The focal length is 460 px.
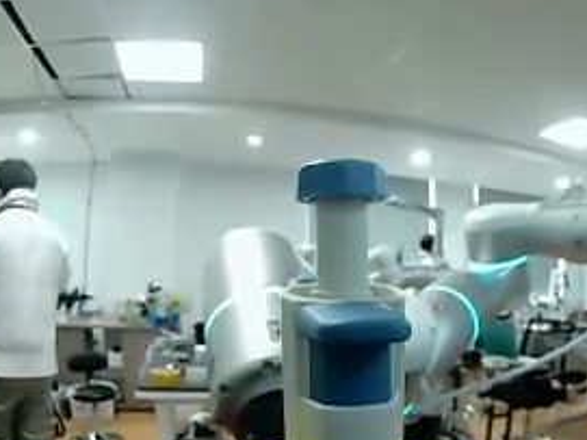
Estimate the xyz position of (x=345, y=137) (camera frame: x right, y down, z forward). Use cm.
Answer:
(49.5, -80.8, 443.3)

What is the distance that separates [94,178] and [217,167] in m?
1.481

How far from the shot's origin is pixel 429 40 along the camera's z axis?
8.712 feet

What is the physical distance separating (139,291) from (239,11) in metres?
3.392

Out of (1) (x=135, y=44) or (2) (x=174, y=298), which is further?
(2) (x=174, y=298)

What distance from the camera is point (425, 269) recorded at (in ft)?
7.152

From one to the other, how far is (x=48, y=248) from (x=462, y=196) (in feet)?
17.677

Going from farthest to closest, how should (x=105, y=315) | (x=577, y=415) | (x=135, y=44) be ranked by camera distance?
(x=105, y=315) → (x=577, y=415) → (x=135, y=44)

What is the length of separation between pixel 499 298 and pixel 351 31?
238.8 cm

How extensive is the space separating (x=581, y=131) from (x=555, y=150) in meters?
0.784

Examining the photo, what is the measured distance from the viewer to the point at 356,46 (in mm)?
2832

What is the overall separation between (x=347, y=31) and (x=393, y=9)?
371 millimetres

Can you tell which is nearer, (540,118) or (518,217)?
(518,217)

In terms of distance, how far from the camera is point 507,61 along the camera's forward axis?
277.2cm

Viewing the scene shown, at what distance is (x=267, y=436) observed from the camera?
267 millimetres

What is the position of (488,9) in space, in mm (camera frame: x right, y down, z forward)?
(1033, -1202, 2202)

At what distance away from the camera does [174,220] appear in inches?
201.09

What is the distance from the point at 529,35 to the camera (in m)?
2.384

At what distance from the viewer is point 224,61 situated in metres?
3.097

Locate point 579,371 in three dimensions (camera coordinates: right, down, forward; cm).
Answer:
(303.1, 155.0, 401.6)

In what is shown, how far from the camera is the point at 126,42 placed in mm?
2695

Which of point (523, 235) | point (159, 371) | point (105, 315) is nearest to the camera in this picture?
point (523, 235)

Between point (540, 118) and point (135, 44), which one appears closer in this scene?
point (135, 44)
